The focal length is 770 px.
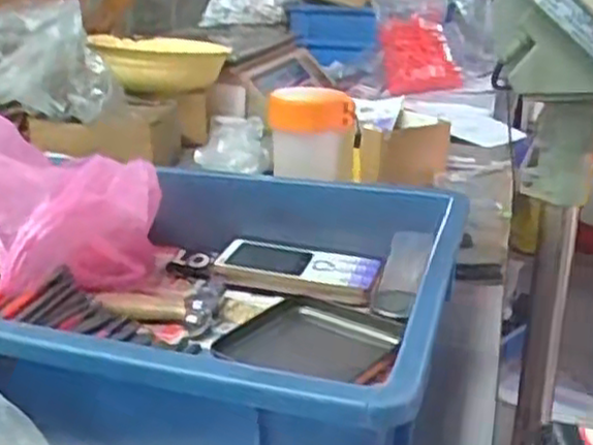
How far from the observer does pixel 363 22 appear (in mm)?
1491

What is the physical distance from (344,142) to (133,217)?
9.70 inches

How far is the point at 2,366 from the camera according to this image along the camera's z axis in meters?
0.38

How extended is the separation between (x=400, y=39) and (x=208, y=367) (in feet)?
3.44

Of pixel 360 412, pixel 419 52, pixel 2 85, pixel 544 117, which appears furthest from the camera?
pixel 419 52

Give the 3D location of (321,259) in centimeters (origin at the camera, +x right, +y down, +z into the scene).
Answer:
(1.9, 2.8, 58.7)

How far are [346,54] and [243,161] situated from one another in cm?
76.4

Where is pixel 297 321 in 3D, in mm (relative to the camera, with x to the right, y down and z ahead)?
(0, 68, 534)

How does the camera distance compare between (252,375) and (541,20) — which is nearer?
(252,375)

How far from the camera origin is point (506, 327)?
5.933ft

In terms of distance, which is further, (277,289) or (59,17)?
(59,17)

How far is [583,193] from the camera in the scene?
2.447ft

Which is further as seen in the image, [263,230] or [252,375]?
[263,230]

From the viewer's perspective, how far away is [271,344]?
523 mm

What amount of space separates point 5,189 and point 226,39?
1.18 meters

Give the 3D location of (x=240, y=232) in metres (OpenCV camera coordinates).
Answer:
(-0.047, 0.008, 0.635)

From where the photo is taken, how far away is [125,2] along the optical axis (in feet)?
4.33

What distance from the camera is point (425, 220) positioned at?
0.58 m

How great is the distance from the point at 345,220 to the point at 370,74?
799mm

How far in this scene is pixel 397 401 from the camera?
0.32m

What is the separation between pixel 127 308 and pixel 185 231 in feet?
0.43

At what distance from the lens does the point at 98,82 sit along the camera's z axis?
0.82 meters

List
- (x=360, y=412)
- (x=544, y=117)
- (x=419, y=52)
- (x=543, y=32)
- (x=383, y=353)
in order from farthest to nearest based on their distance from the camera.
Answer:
(x=419, y=52), (x=544, y=117), (x=543, y=32), (x=383, y=353), (x=360, y=412)
